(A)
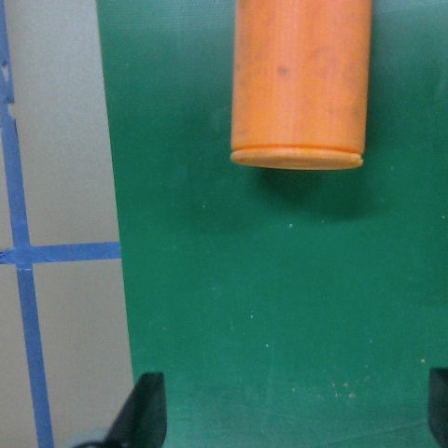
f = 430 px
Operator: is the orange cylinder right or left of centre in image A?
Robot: right
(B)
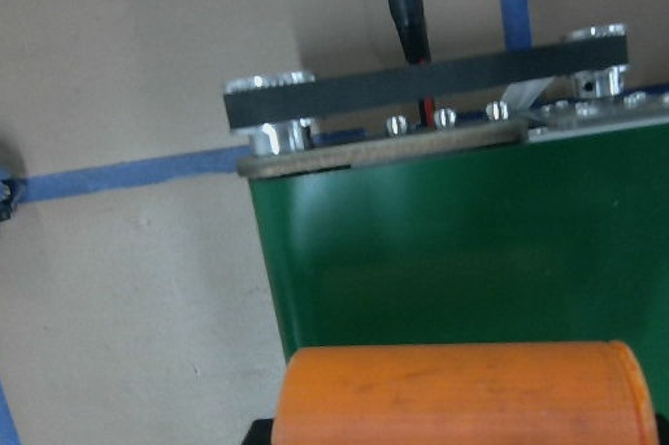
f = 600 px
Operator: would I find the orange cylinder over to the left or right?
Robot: right
